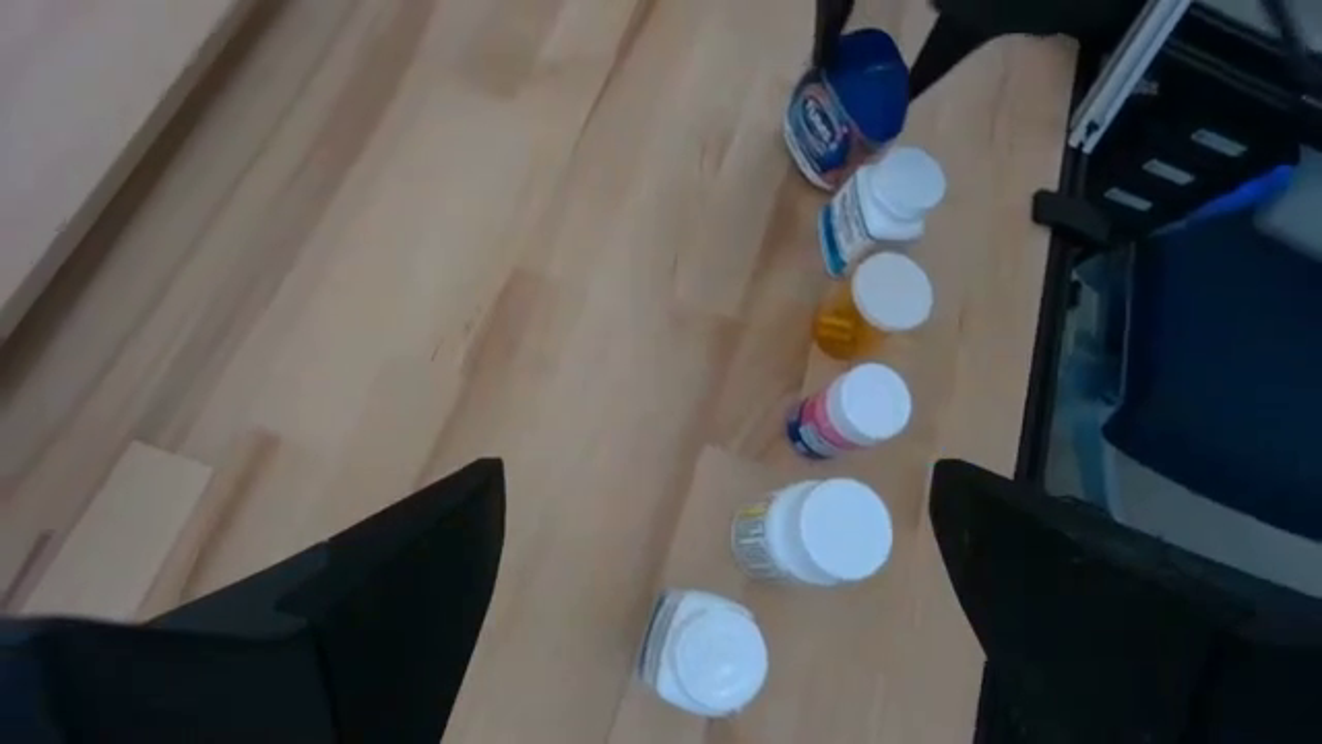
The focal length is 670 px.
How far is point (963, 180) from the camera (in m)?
0.489
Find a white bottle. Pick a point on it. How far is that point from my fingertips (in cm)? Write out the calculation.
Where the fingertips would meet: at (727, 495), depth: about 11.0 cm
White bottle: at (883, 203), depth: about 37.3 cm
Ahead = object depth - fingertip depth = 37.3 - 11.0 = 26.3 cm
Right of the fingertips: about 11.1 cm
Down from the fingertips: about -11.6 cm
Total distance = sqrt(ahead^2 + right^2 + down^2) = sqrt(26.3^2 + 11.1^2 + (-11.6)^2) = 30.8 cm
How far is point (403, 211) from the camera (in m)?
0.391
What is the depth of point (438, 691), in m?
0.082
